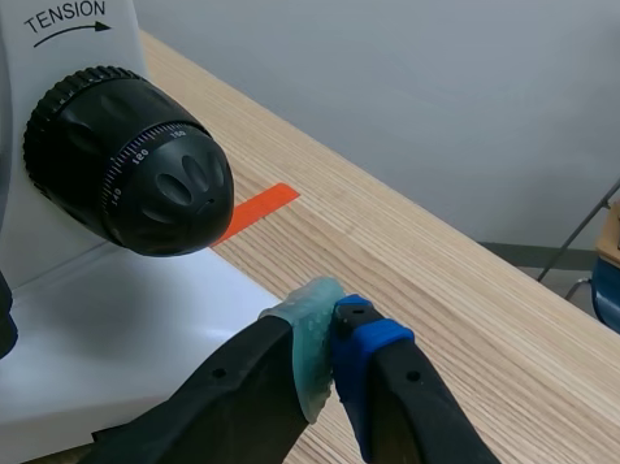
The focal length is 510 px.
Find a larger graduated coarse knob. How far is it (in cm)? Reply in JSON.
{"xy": [118, 155], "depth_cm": 15.7}
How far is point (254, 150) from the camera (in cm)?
41.2
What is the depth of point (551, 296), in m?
0.37
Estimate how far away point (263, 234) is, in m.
0.35
